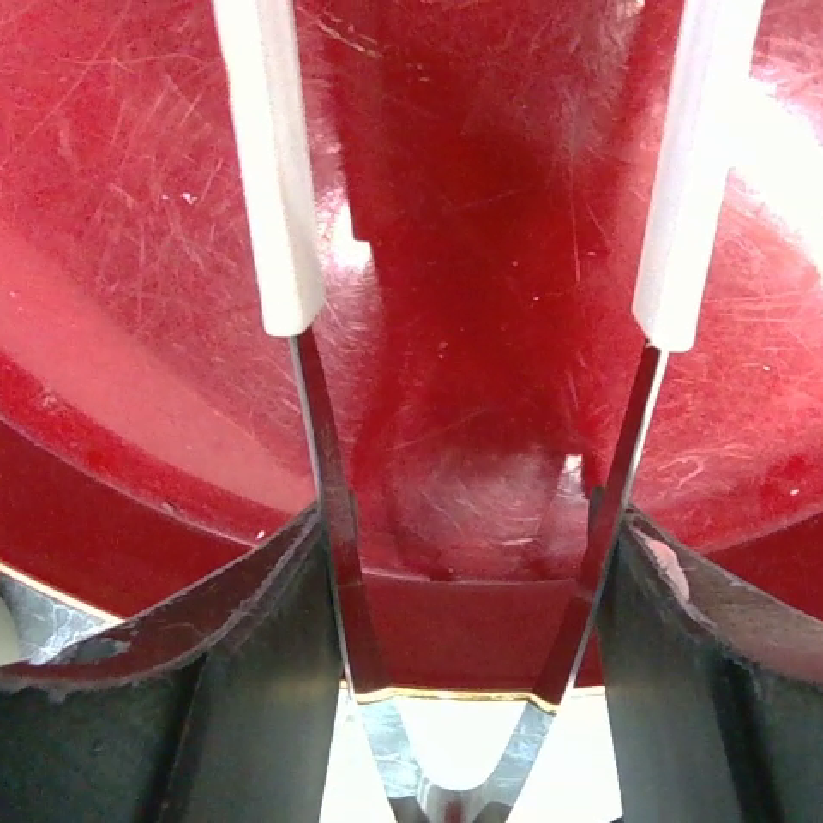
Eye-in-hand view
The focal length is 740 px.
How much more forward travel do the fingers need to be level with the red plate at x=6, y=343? 2.5 cm.
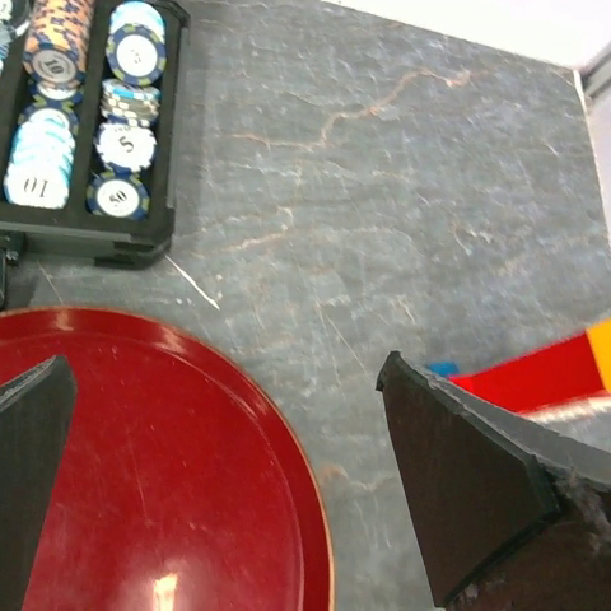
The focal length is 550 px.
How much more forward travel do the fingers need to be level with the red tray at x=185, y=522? 2.7 cm.
